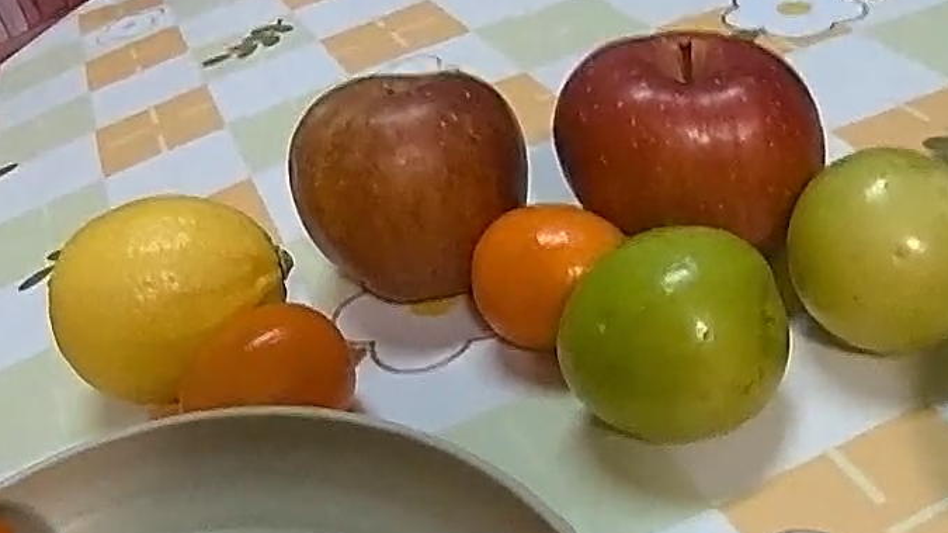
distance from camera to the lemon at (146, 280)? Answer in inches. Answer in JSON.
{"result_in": 10.0}

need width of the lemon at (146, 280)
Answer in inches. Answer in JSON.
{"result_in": 2.3}

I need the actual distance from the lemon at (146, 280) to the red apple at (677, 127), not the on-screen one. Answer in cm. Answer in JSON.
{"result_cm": 13.5}

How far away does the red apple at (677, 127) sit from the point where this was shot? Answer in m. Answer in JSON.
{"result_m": 0.235}

